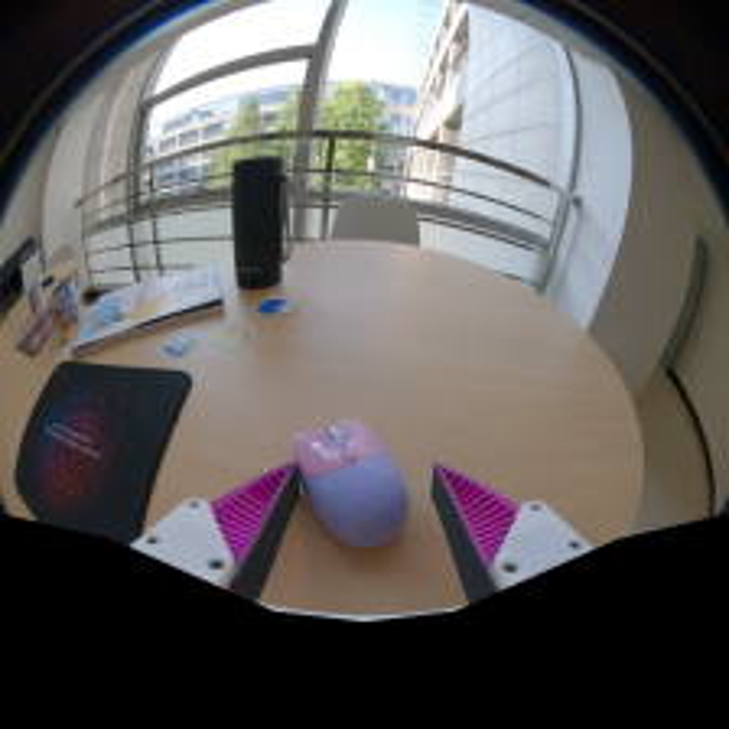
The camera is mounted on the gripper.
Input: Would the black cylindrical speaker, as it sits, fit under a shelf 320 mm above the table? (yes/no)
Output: Yes.
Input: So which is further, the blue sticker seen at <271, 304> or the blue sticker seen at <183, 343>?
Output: The blue sticker seen at <271, 304>.
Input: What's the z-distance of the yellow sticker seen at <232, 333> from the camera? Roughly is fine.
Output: 323 mm.
